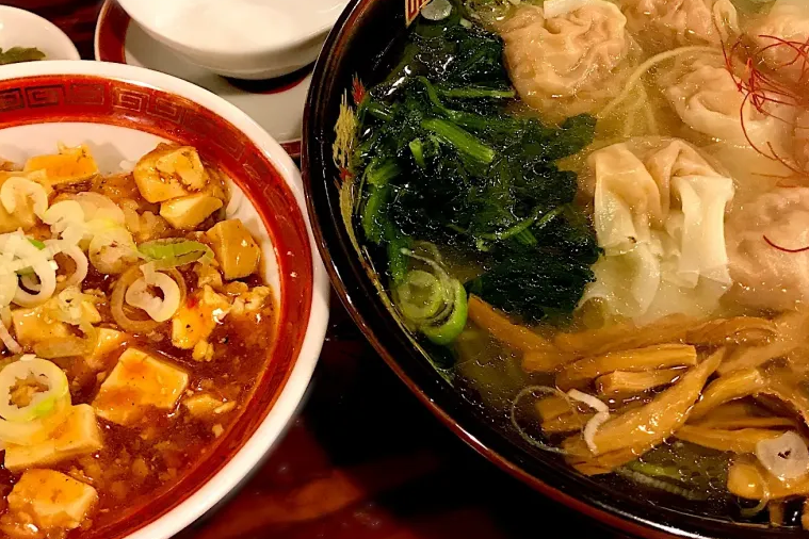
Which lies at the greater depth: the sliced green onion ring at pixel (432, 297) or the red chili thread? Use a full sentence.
Between the sliced green onion ring at pixel (432, 297) and the red chili thread, the one lying at greater depth is the red chili thread.
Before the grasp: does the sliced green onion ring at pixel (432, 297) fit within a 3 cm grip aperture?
Yes.
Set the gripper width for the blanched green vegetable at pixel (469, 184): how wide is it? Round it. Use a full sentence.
Edge to edge, the blanched green vegetable at pixel (469, 184) spans 7 cm.
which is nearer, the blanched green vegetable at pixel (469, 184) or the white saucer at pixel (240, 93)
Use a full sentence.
Depth-wise, of the blanched green vegetable at pixel (469, 184) and the white saucer at pixel (240, 93), the nearer is the blanched green vegetable.
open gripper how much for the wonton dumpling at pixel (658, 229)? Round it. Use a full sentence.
The true width of the wonton dumpling at pixel (658, 229) is 4 cm.
